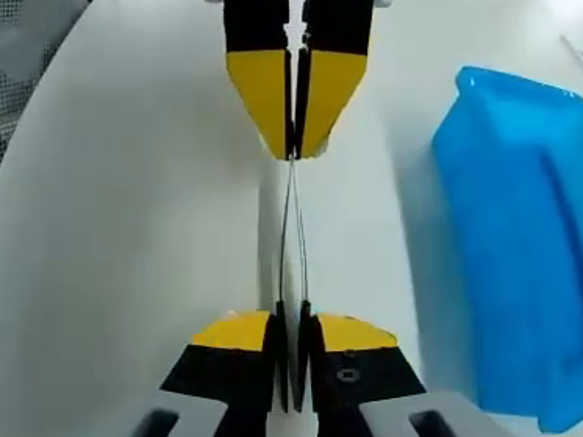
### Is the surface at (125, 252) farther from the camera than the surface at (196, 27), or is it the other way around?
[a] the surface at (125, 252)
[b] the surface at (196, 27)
[b]

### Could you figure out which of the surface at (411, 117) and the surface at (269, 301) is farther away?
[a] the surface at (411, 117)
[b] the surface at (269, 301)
[a]

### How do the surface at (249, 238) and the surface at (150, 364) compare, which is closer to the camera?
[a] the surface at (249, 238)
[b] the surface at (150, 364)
[b]

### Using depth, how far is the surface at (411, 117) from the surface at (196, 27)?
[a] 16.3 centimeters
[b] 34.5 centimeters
[a]

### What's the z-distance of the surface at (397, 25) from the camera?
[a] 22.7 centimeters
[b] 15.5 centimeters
[a]

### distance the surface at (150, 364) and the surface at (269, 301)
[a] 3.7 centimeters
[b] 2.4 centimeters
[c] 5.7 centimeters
[c]

